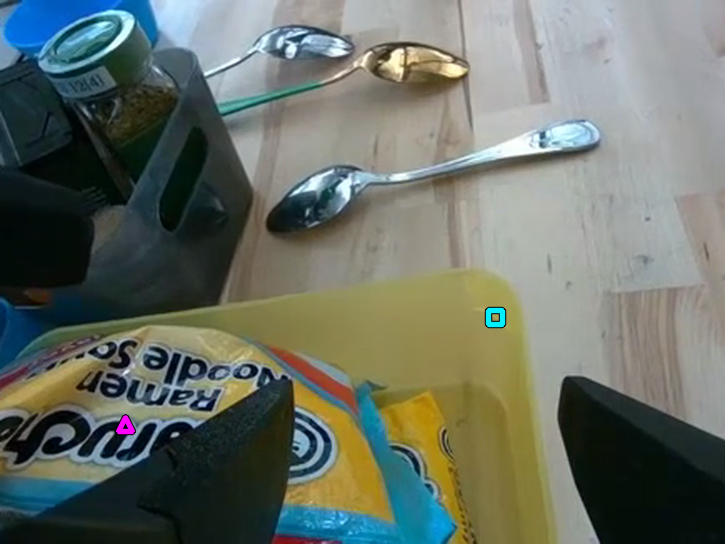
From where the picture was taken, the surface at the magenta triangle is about 13 cm away.
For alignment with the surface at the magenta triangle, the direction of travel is left.
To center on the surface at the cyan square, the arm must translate right.
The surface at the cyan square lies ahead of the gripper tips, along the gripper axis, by 7 cm.
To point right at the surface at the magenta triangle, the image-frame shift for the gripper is down.
